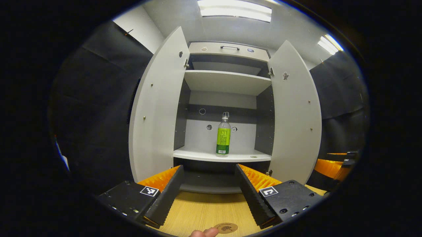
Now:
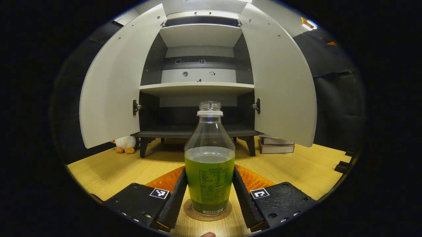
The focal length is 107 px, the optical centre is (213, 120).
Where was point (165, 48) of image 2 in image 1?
[188, 91]
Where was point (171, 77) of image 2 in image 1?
[196, 130]
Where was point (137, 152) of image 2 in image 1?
hidden
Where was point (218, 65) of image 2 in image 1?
[240, 119]
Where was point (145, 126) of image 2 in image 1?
hidden
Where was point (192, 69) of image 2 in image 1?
[216, 122]
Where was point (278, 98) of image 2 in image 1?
[285, 178]
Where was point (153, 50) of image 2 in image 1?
[178, 106]
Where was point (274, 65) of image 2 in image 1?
[293, 154]
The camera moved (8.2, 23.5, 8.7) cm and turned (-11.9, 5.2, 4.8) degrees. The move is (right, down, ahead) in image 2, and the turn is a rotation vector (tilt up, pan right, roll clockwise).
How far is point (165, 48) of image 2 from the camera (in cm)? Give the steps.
Same point in image 1: (188, 91)
Lens distortion: too large to triangulate
Depth ≈ 50.2 cm
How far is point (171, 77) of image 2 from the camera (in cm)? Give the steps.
Same point in image 1: (196, 130)
Lens distortion: too large to triangulate
Depth ≈ 58.1 cm
